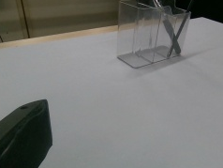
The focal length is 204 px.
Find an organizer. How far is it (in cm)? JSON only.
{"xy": [152, 32], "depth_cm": 33.2}
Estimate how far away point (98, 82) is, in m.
0.31
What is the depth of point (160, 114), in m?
0.26
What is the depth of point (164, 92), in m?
0.30
